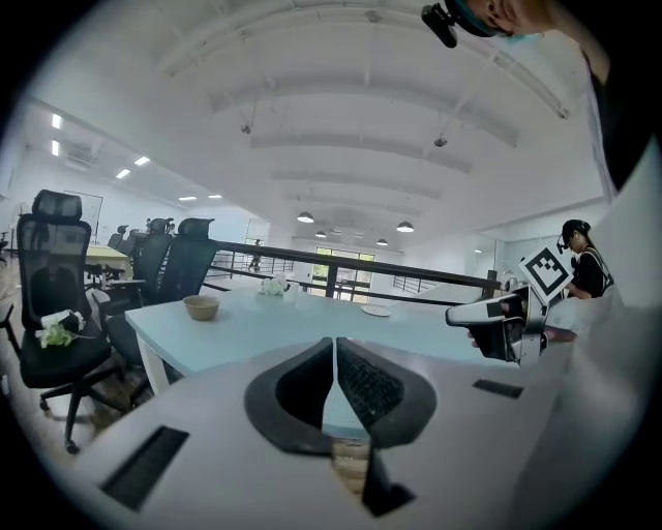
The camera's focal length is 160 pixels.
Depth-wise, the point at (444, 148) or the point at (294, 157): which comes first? The point at (444, 148) is closer to the camera.
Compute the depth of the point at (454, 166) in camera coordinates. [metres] About 2.84m.
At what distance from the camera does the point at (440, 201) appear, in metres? Approximately 4.22m.
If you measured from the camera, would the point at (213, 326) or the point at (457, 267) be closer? The point at (213, 326) is the nearer one.
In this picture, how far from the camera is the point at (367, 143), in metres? The camera is 3.01m from the point at (367, 143).
